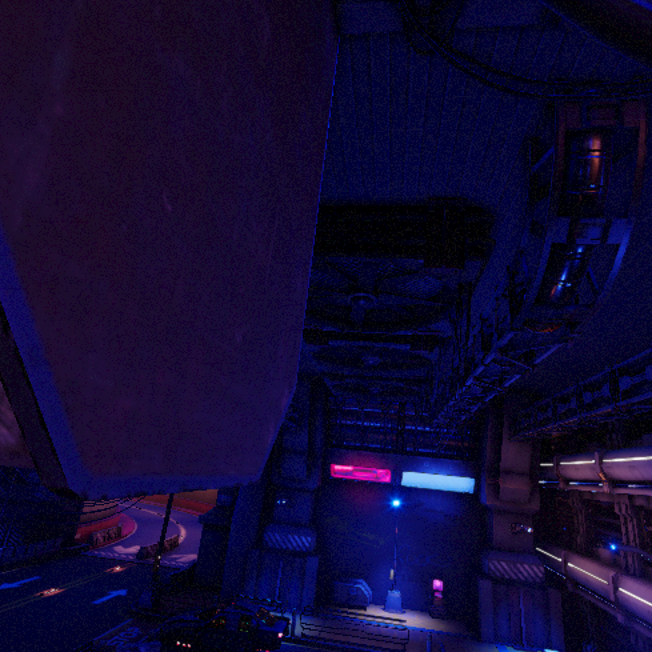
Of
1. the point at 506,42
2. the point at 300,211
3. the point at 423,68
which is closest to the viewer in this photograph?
the point at 300,211

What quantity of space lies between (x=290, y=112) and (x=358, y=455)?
27.5 metres

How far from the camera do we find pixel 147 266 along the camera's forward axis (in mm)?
1411

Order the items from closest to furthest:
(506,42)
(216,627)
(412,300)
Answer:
(506,42) < (412,300) < (216,627)

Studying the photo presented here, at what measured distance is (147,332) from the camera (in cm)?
144

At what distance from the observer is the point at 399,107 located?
632 cm

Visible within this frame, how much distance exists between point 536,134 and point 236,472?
6788 millimetres

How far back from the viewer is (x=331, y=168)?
781cm

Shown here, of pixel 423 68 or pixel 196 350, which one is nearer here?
pixel 196 350

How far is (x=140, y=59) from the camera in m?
1.30

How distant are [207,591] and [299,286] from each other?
2851 centimetres

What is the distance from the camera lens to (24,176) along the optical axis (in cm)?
93

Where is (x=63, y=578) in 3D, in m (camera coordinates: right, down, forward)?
(-15.88, 15.21, 26.62)

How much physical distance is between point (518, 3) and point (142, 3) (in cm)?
473

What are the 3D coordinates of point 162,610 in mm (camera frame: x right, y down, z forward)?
(-8310, 14393, 22321)

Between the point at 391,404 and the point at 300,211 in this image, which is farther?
the point at 391,404

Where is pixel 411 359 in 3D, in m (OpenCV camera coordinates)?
(3.55, 1.35, 17.65)

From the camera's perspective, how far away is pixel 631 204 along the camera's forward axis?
5475mm

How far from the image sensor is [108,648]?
18.0m

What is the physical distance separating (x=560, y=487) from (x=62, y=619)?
25.4 metres

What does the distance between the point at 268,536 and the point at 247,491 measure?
9.41 feet

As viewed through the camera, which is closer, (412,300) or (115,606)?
(412,300)

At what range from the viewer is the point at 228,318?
212 centimetres
